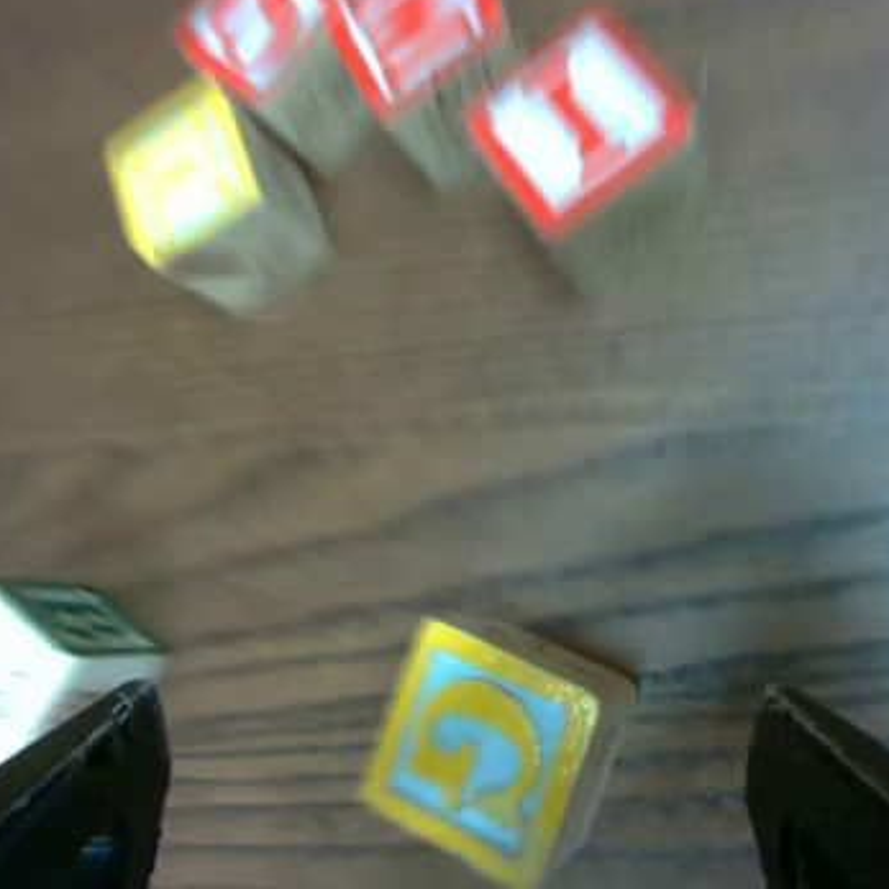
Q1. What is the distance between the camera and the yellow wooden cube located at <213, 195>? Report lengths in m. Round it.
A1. Approx. 0.16 m.

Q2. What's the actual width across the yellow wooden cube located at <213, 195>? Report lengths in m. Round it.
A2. Approx. 0.04 m.

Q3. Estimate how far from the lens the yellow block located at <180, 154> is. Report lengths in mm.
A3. Approx. 168 mm.

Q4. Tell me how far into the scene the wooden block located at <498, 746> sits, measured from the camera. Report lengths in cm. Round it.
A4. Approx. 12 cm.

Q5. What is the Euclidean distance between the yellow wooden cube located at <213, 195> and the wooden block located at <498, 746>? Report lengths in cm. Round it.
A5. Approx. 11 cm.

